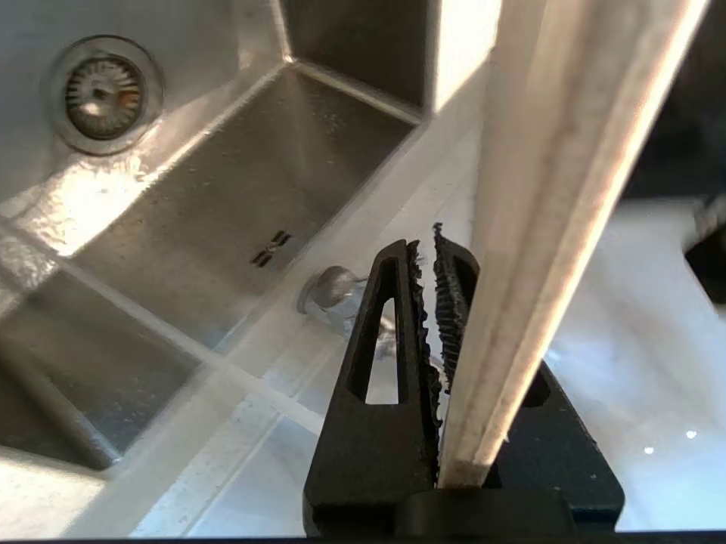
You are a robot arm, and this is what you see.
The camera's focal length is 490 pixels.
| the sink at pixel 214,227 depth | 21.0 inches. |
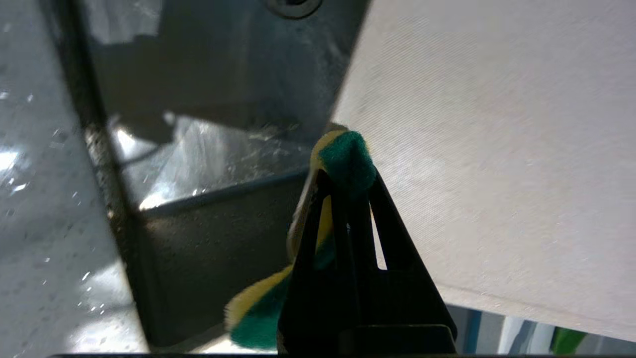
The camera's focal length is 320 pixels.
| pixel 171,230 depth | 14.5 inches. |
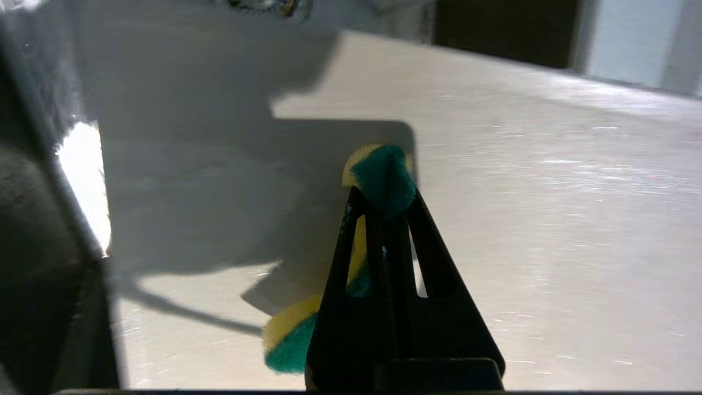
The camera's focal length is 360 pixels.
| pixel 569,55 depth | 15.2 inches. |
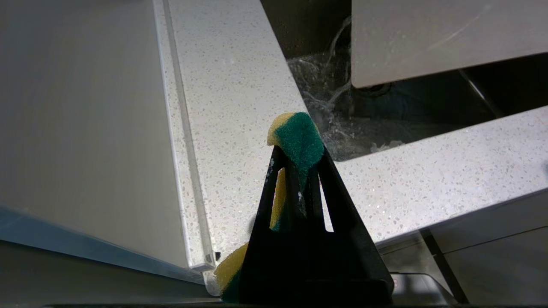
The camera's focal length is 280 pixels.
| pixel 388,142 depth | 24.0 inches. |
